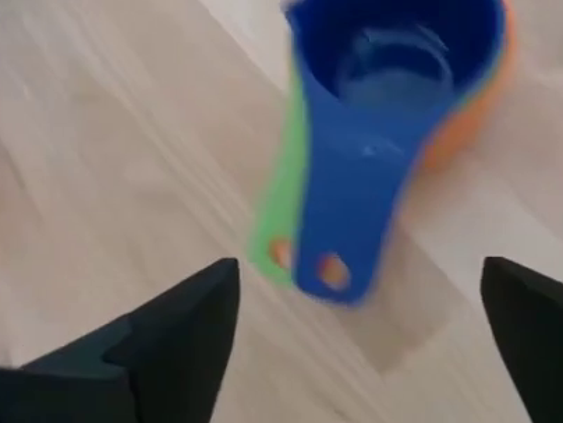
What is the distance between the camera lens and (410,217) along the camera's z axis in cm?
19.2

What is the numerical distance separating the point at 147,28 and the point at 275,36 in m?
0.078

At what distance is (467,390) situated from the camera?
0.551 ft

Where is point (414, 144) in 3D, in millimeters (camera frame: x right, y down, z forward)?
(40, -20, 134)

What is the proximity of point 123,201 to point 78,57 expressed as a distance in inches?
3.90

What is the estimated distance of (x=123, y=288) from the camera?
0.219 m

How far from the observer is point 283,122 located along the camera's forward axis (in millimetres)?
221

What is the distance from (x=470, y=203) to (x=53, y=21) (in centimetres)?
26.3

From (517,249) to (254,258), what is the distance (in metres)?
0.112

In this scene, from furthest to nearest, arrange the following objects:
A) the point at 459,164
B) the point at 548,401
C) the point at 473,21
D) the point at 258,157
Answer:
the point at 258,157 > the point at 459,164 > the point at 473,21 > the point at 548,401

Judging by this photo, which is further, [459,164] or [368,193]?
[459,164]

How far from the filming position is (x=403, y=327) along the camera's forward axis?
18.0cm

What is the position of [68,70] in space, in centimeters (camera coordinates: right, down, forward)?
(-12.2, -8.1, 26.6)

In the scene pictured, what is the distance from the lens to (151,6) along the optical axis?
264 millimetres

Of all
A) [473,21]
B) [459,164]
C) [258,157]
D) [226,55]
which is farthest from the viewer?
[226,55]

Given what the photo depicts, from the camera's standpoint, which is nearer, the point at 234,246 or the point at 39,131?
the point at 234,246

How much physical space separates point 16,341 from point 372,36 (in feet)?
0.722

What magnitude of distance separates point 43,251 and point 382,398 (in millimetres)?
178

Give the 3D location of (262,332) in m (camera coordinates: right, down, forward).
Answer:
(-0.008, 0.052, 0.195)

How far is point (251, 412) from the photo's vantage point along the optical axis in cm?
18.8

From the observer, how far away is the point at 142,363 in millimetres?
63

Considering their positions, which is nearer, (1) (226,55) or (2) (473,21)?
(2) (473,21)

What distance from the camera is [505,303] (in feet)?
0.303
